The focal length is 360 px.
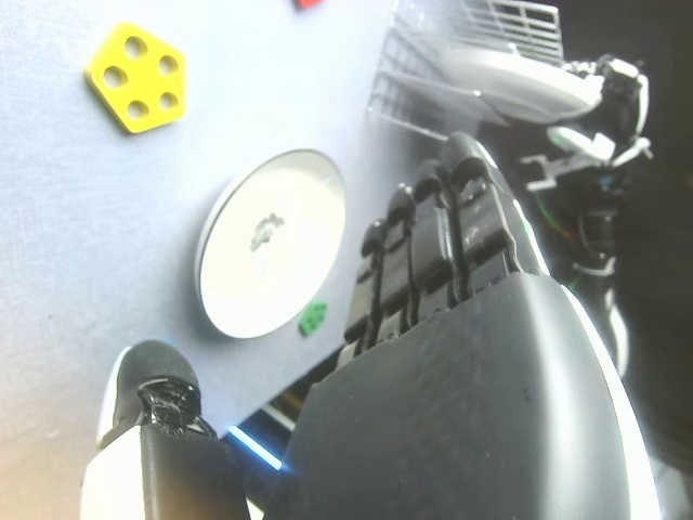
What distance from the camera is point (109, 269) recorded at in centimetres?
23.1

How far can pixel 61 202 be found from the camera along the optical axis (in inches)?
7.75

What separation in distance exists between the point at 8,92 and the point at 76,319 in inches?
5.12

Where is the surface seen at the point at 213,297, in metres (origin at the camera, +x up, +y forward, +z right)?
(-0.016, 0.290, -0.128)

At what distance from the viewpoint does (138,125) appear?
0.694ft

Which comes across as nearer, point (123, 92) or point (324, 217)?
point (123, 92)

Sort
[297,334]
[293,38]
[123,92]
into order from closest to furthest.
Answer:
1. [123,92]
2. [293,38]
3. [297,334]

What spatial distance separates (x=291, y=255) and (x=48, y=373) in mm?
211

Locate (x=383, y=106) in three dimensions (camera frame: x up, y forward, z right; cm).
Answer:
(20.8, 43.5, 1.6)

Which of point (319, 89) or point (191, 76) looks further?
point (319, 89)

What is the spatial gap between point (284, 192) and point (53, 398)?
22.5cm

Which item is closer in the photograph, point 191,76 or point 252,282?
point 191,76

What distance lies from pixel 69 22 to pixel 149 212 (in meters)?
0.109

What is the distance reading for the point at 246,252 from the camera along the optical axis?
12.67 inches

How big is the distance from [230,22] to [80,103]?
115mm

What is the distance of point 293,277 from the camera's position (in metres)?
0.382

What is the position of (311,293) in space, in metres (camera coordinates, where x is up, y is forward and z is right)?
(-0.018, 0.401, -0.067)

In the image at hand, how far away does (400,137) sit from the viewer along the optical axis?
49.5 centimetres

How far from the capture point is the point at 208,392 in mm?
364

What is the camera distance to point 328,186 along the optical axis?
0.352 m

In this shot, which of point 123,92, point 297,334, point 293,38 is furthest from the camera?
point 297,334

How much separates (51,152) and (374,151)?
0.333 m

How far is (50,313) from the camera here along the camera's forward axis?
0.209 m
